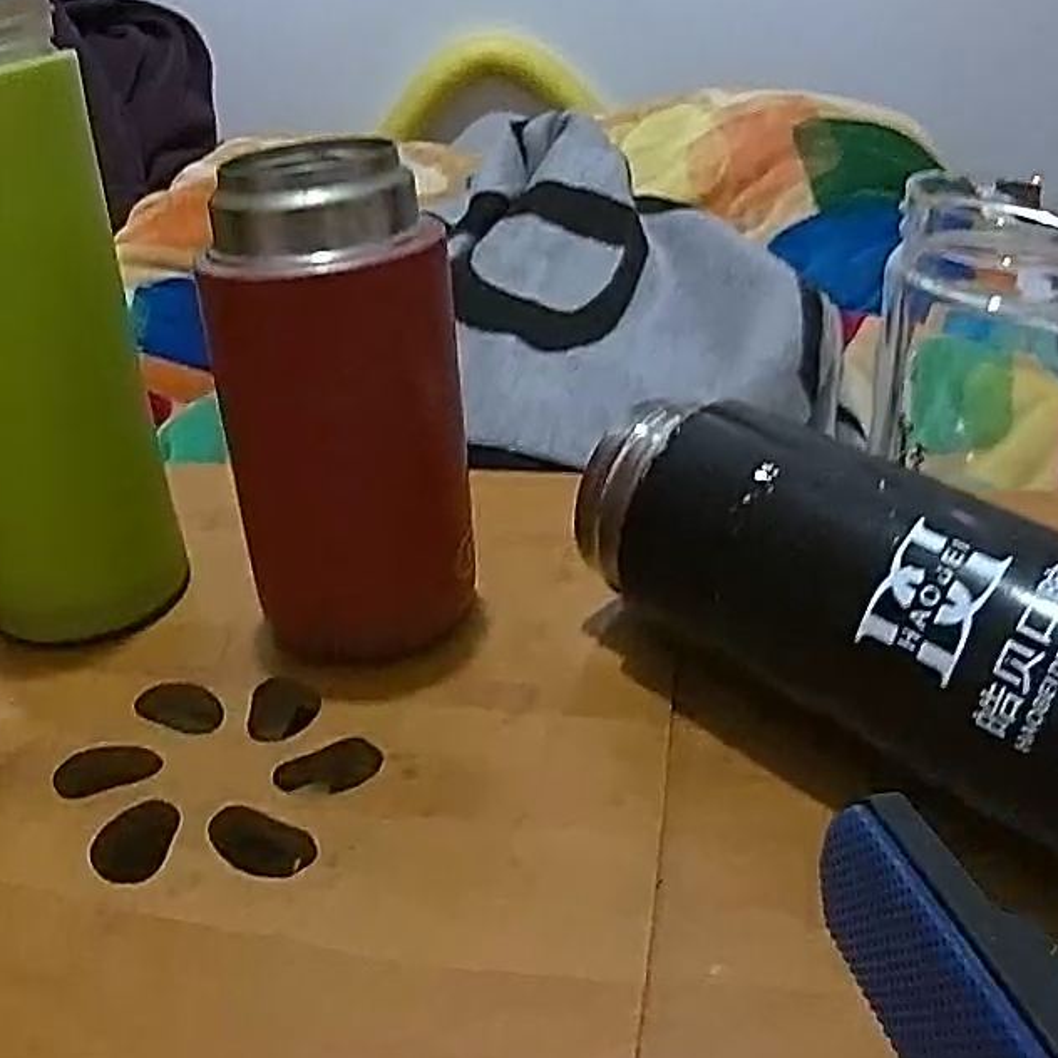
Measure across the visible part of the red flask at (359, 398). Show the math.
Real size ≈ 5.9 cm
Edge pixels: (219, 416), (462, 386)
Apparent size = √((462 - 219)² + (416 - 386)²) = 245 px
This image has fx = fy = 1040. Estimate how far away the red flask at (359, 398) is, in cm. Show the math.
Depth = focal length · real size / apparent size = 1040 · 5.9 / 245 = 25.0 cm
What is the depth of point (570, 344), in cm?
51.4
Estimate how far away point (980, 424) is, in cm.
21.7
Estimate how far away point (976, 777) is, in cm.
17.3
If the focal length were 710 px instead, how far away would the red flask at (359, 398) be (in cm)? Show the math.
Depth = focal length · real size / apparent size = 710 · 5.9 / 245 = 17.1 cm
